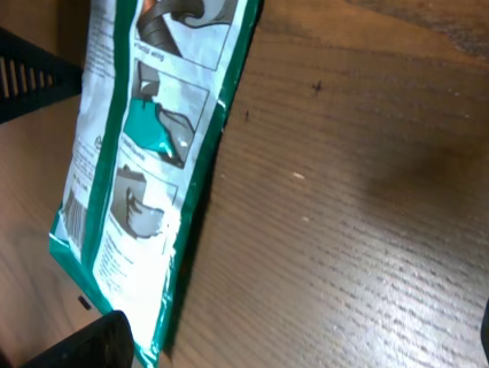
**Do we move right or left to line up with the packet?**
Left.

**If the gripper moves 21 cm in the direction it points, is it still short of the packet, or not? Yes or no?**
No.

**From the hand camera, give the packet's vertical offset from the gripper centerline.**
6.7 cm up.

